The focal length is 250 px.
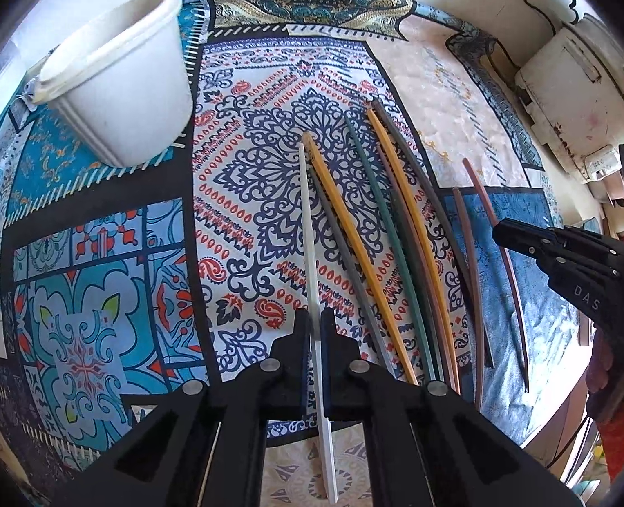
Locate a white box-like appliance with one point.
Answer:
(569, 84)

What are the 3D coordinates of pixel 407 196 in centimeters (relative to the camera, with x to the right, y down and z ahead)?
(6.4, -3.8, 15.7)

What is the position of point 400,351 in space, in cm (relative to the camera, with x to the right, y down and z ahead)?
(5.3, 5.9, 13.6)

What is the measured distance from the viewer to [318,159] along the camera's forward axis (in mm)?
148

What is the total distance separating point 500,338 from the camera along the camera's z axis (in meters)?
0.15

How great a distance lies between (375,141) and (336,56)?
0.11 m

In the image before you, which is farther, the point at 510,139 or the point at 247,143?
the point at 510,139

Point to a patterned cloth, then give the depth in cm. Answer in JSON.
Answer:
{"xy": [124, 252], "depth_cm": 12.0}

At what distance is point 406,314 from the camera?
145 mm

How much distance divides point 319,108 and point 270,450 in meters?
0.23

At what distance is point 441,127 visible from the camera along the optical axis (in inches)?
7.35

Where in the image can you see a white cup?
[116, 84]

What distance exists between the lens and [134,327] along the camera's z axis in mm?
114

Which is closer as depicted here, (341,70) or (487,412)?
(487,412)

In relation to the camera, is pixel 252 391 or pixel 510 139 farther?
pixel 510 139

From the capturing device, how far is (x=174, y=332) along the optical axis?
0.12m

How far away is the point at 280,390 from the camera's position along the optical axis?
0.219ft

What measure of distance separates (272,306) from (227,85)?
0.17 m

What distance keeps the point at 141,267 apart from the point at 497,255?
0.26 m

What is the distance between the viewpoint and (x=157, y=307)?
0.392 feet

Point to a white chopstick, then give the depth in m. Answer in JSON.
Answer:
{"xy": [310, 235], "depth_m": 0.135}
